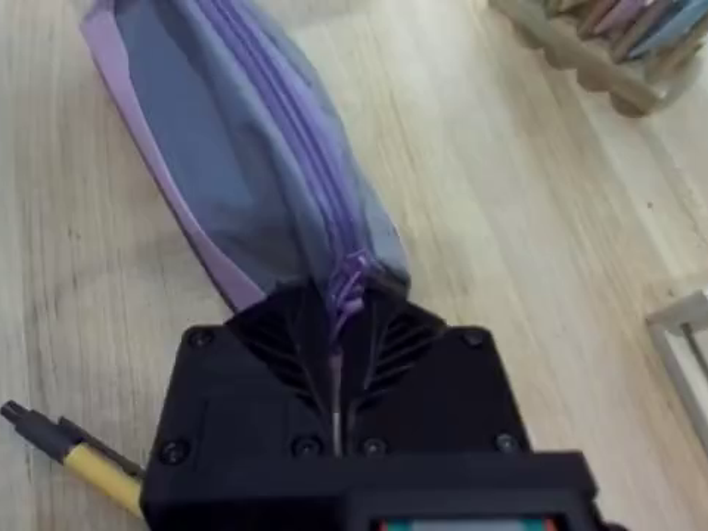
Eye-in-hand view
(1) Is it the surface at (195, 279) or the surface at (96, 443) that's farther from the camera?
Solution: surface at (195, 279)
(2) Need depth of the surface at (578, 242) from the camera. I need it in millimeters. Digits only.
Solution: 296
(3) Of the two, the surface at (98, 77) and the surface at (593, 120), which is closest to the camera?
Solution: surface at (98, 77)
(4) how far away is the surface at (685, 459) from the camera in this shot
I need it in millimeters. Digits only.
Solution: 259
